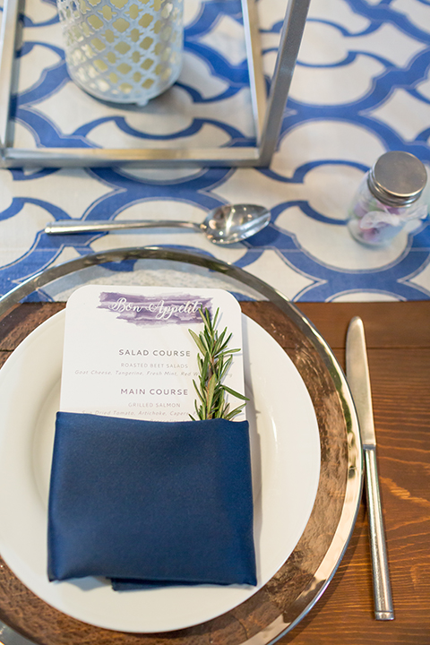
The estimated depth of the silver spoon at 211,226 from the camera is 0.545 meters.
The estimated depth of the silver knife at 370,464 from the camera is 0.442 meters.
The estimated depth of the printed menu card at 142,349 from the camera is 0.424 meters.
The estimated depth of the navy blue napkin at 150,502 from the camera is 0.377 meters.
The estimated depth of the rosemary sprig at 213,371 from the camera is 0.416 meters.
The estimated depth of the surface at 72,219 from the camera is 0.545 meters.
